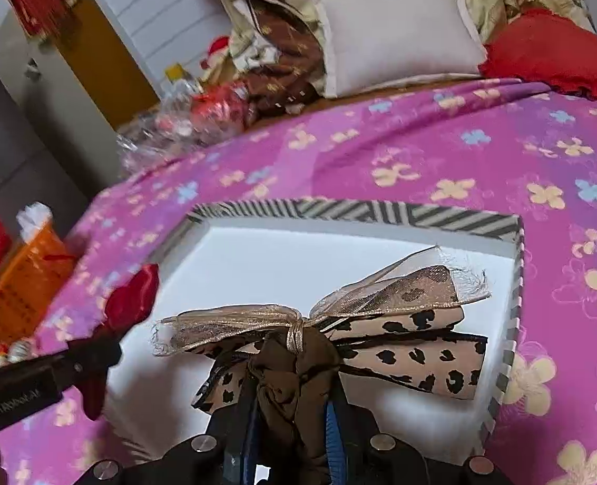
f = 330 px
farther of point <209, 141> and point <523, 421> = point <209, 141>
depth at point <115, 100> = 115.3 cm
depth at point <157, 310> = 30.2 cm
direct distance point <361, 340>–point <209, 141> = 79.4 cm
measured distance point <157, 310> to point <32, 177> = 125.2 cm
